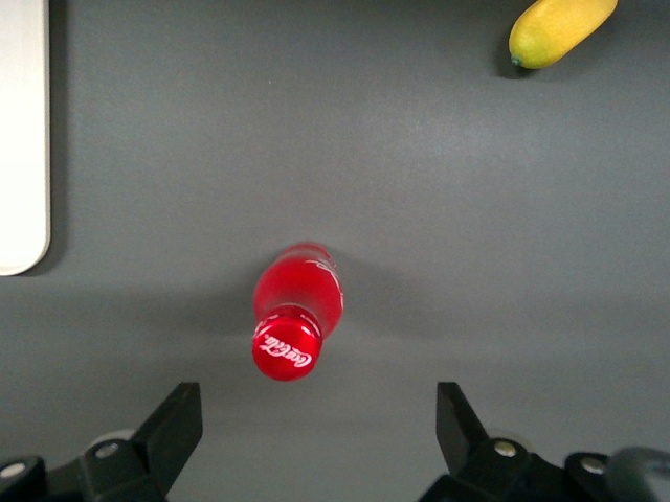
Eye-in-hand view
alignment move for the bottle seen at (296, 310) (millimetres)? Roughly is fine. left by 8 mm, up by 27 mm
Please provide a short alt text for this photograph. A view from above a gripper shows several objects resting on a plain grey surface.
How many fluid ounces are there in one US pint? There are 16 US fluid ounces in one US pint.
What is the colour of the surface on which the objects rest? Grey
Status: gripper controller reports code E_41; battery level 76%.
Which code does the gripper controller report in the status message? The gripper controller reports code E_41.
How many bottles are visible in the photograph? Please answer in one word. One
